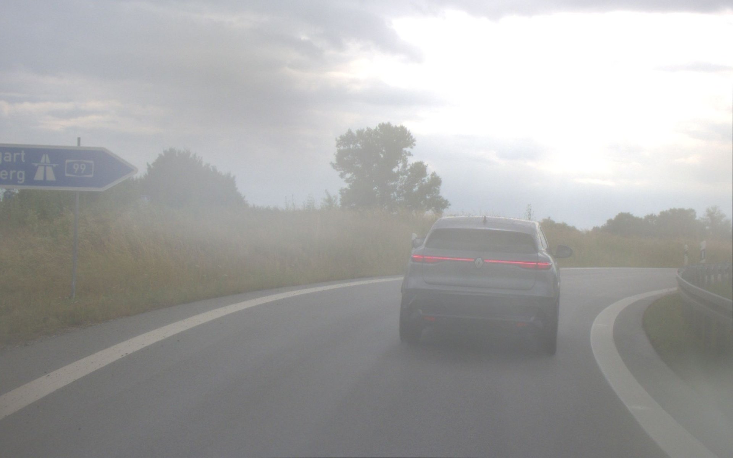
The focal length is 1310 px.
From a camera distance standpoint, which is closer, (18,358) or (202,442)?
(202,442)

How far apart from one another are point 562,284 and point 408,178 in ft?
6.35

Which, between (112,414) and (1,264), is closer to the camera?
(112,414)

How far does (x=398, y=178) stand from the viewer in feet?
44.6

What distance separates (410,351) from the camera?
13.6m

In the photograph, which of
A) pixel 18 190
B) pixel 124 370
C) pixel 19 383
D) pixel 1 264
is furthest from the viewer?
pixel 1 264

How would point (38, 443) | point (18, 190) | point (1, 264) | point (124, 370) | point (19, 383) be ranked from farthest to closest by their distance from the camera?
point (1, 264), point (18, 190), point (124, 370), point (19, 383), point (38, 443)

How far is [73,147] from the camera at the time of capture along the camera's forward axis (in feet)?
74.3

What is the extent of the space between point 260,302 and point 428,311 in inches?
239

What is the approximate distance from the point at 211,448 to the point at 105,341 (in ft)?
18.3

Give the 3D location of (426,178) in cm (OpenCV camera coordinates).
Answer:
(66, -48, 1379)

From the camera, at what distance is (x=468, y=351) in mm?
13550

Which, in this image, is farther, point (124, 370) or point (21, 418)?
point (124, 370)

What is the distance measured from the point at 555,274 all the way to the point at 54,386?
552 cm

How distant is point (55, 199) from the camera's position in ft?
74.5

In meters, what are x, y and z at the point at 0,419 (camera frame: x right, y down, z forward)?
(-2.43, 1.29, 8.72)

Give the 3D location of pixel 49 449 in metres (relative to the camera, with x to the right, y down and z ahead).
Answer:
(-1.90, 1.35, 7.89)

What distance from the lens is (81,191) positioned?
889 inches

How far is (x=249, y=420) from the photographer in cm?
919

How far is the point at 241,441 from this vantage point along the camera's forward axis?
8.31 metres

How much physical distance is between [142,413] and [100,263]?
1619 cm

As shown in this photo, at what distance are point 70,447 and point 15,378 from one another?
2.71 metres

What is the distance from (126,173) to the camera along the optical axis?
74.5 ft
